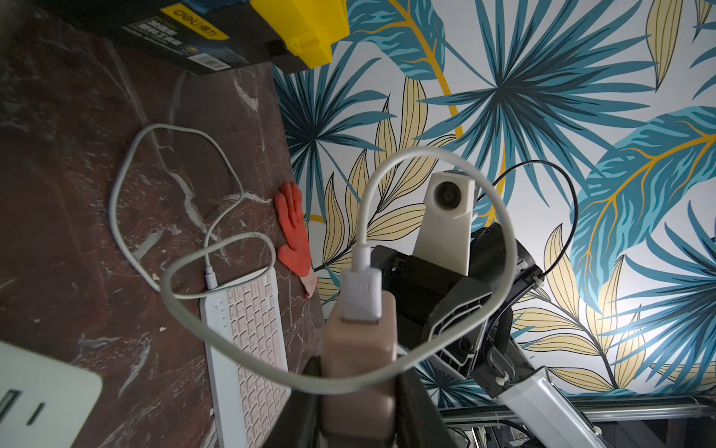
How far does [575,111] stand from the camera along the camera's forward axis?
516 mm

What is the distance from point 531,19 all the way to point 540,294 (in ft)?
1.831

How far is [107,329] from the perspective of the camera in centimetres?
16.9

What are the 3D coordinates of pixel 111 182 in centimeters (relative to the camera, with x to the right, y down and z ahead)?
(-18.0, -2.8, 18.3)

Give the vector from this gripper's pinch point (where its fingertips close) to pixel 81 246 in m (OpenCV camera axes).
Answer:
(-0.177, -0.036, 0.066)

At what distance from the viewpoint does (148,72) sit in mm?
225

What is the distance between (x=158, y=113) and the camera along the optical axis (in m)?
0.230

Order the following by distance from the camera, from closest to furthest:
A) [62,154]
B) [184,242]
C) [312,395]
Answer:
[312,395]
[62,154]
[184,242]

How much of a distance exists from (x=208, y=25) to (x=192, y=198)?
0.146 meters

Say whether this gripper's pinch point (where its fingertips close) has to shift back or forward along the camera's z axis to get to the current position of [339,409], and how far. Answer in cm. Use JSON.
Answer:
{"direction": "back", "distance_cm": 2.0}

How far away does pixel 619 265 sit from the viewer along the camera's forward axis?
57.1cm

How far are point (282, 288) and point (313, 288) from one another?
0.121m

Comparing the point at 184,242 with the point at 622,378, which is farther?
the point at 622,378

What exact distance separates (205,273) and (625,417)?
0.992m

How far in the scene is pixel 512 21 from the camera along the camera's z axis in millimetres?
496

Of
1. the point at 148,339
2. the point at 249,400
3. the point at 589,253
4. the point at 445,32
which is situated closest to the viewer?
the point at 148,339

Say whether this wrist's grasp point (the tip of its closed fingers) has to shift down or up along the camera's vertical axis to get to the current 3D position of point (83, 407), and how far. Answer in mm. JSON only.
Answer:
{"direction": "down", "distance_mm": 41}

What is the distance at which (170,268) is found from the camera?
0.690 ft

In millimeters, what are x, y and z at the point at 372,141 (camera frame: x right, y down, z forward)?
(35, -174, 574)

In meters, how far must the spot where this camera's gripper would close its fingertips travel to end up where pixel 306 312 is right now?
0.448

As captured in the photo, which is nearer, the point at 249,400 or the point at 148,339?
the point at 148,339

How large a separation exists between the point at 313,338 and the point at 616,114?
2.492 feet

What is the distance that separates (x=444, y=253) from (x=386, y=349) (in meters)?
0.160

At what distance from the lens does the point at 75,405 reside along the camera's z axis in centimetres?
12.9

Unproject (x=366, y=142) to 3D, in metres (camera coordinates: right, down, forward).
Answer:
(0.022, -0.173, 0.576)

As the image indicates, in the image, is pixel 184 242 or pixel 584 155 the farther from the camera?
pixel 584 155

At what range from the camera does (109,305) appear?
0.172 m
